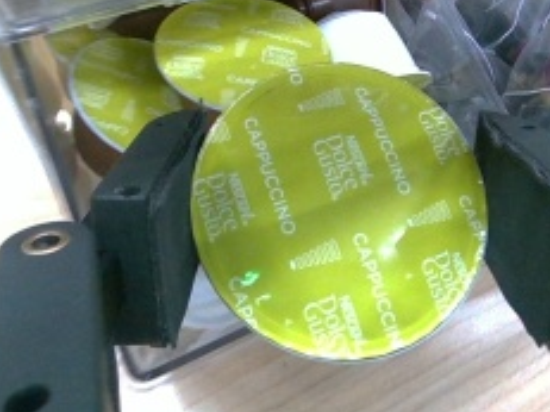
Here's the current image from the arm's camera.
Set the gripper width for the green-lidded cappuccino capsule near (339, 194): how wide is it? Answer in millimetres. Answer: 48
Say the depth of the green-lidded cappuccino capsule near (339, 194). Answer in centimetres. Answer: 8.2
